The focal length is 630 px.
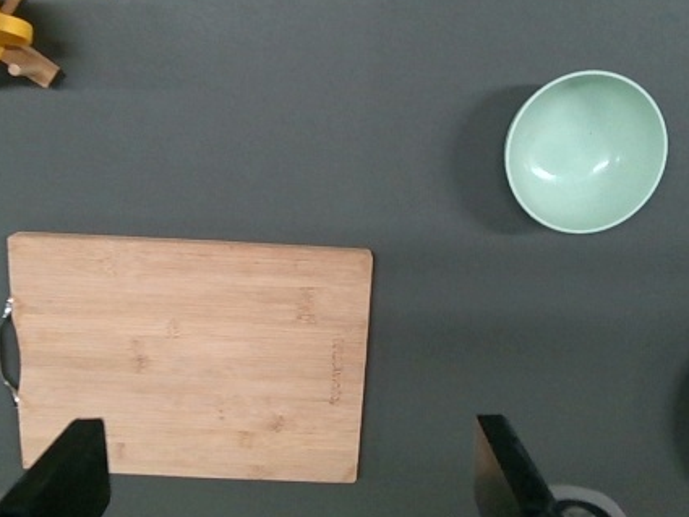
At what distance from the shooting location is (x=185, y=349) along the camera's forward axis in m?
0.597

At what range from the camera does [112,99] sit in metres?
0.540

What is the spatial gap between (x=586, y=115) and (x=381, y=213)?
0.651 feet

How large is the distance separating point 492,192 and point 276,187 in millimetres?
197

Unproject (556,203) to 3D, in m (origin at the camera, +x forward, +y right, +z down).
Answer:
(0.563, 0.190, -0.050)

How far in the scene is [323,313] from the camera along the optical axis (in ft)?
1.926

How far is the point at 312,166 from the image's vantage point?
0.562m

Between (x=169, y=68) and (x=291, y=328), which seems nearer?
(x=169, y=68)

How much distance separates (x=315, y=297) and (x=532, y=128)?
24.6 centimetres

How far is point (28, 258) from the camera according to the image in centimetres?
56.5

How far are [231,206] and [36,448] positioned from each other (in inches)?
12.27

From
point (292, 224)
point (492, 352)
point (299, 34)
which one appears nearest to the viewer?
point (299, 34)

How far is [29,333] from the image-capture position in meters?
0.587

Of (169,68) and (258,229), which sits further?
(258,229)

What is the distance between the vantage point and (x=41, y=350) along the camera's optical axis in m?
0.593

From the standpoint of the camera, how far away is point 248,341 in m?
0.594

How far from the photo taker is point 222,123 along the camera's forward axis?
549 millimetres

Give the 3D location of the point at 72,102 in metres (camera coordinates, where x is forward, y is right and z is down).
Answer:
(0.540, -0.240, -0.137)

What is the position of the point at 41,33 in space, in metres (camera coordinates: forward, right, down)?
(0.523, -0.262, -0.194)

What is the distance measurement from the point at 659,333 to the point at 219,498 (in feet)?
1.532

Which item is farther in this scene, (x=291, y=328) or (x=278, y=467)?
(x=278, y=467)

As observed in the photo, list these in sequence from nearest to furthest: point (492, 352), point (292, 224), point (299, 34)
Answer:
point (299, 34) → point (292, 224) → point (492, 352)

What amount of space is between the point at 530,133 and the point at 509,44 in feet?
0.262
